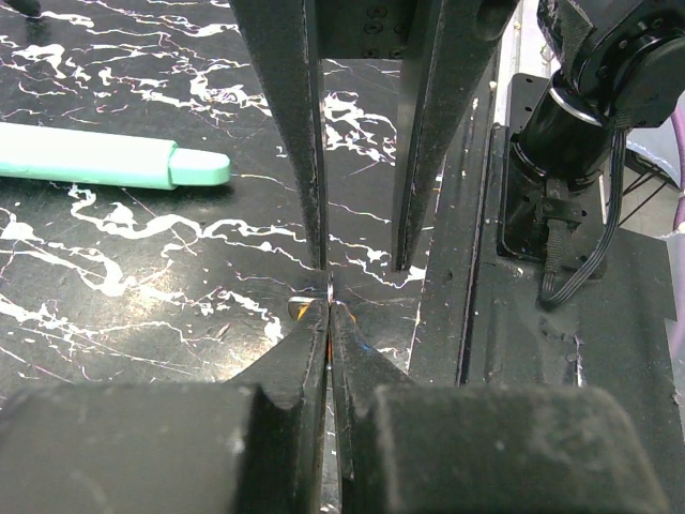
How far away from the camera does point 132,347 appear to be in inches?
8.98

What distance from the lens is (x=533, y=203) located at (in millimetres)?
297

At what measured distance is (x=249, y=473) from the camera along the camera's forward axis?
3.2 cm

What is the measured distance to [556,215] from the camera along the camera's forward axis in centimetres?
28.6

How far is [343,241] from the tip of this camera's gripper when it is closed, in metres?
0.128

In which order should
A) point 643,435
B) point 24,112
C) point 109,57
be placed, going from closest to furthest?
point 643,435
point 24,112
point 109,57

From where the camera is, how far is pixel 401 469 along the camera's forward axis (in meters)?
0.030

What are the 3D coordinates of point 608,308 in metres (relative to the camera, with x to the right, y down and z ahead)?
(0.173, 0.031, 0.262)

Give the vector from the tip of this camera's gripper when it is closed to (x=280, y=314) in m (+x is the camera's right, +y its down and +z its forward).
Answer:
(-0.029, 0.013, 0.095)

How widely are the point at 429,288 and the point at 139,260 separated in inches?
7.08

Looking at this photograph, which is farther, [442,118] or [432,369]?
[432,369]

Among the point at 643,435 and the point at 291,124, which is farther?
the point at 643,435

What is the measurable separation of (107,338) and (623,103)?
1.020ft

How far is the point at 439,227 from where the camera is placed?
28.7 centimetres

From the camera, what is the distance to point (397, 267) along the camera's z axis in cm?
14.0

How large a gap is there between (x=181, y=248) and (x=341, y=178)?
12.0 cm

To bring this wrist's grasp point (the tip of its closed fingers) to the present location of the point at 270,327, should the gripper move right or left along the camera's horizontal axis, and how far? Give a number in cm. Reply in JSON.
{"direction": "left", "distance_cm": 3.5}

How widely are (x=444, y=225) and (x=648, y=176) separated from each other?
181 mm

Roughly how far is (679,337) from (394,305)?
178mm

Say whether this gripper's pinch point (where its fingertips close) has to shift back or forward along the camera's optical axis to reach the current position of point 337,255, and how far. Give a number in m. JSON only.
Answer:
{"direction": "forward", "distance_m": 0.119}

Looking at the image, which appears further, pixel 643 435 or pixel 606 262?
pixel 606 262

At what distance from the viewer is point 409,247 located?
0.441ft

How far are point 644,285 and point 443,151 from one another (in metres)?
0.241

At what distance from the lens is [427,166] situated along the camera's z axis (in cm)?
11.6

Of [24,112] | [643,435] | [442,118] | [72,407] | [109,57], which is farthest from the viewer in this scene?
[109,57]

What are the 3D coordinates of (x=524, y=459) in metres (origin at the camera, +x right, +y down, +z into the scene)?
(0.014, 0.015, 0.030)

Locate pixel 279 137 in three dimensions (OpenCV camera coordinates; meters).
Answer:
(-0.042, -0.093, 0.319)
